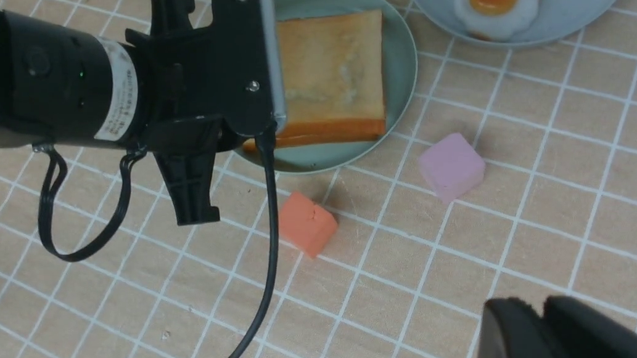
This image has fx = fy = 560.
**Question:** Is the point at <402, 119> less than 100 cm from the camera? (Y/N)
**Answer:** Y

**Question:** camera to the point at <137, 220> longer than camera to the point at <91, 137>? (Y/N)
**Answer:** Y

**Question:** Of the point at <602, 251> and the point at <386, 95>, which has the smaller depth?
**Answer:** point at <602, 251>

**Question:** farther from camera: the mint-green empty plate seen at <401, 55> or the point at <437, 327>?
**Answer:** mint-green empty plate seen at <401, 55>

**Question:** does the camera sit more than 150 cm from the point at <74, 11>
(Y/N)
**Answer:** N

